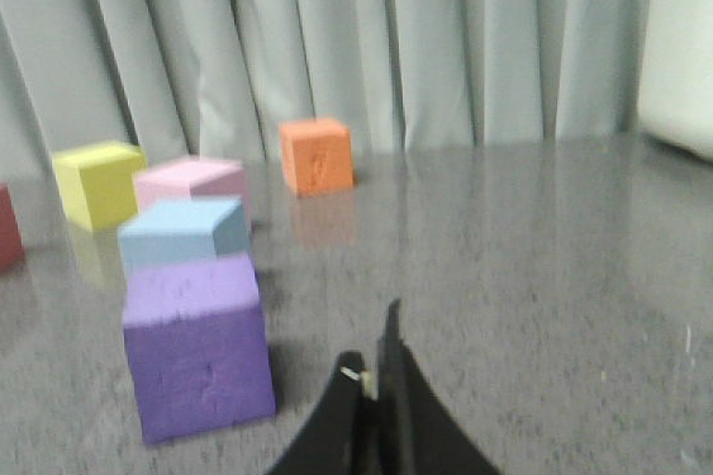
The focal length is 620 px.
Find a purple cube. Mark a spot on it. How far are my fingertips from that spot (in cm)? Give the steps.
Where the fingertips would meet: at (380, 397), depth ≈ 11.7 cm
Purple cube: at (195, 341), depth ≈ 27.0 cm
Ahead = object depth - fingertip depth = 27.0 - 11.7 = 15.3 cm
Right of the fingertips ≈ -7.6 cm
Down from the fingertips ≈ 1.8 cm
Distance = √(ahead² + right² + down²) = √(15.3² + (-7.6)² + 1.8²) = 17.2 cm
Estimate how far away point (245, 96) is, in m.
0.751
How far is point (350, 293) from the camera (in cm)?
40.9
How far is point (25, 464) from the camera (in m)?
0.273
